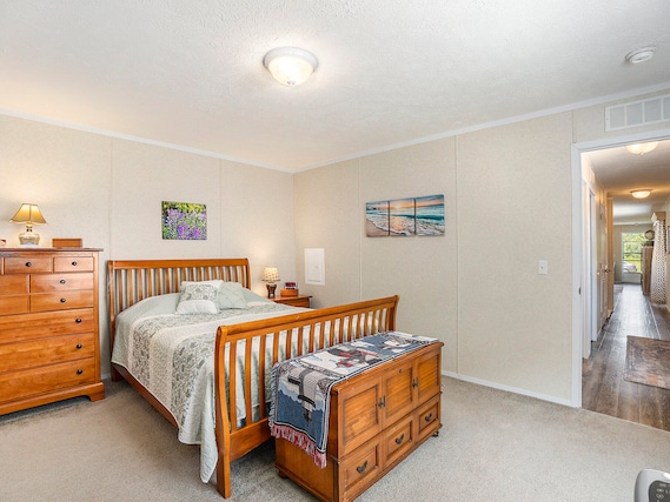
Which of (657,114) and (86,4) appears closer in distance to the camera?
(86,4)

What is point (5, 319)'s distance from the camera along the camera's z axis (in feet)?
8.97

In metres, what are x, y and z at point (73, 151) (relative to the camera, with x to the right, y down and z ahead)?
(-2.58, -0.99, 3.49)

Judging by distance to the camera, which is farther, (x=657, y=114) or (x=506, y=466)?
(x=657, y=114)

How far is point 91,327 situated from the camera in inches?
123

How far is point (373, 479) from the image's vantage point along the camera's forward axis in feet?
6.48

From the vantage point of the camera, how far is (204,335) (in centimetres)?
251

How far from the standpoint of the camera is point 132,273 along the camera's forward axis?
3799 millimetres

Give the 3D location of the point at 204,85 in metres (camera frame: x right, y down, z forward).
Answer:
(-0.98, -1.25, 2.66)

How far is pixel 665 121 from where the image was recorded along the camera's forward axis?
2.64 m

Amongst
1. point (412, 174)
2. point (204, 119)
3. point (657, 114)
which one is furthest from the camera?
point (412, 174)

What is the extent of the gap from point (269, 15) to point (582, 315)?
138 inches

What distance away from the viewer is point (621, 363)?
408cm

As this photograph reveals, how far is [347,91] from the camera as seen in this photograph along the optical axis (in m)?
2.78

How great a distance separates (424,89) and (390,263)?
204 centimetres

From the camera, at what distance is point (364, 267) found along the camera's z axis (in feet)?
14.8

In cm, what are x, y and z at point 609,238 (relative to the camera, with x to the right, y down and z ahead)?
(508, -24, 653)

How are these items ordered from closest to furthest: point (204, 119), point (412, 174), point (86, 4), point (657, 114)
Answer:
point (86, 4)
point (657, 114)
point (204, 119)
point (412, 174)

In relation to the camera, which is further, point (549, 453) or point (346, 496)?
point (549, 453)

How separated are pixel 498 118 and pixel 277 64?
2.19 meters

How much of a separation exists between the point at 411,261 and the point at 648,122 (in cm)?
231

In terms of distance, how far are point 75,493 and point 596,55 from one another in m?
4.06

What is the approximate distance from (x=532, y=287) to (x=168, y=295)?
3.55 meters
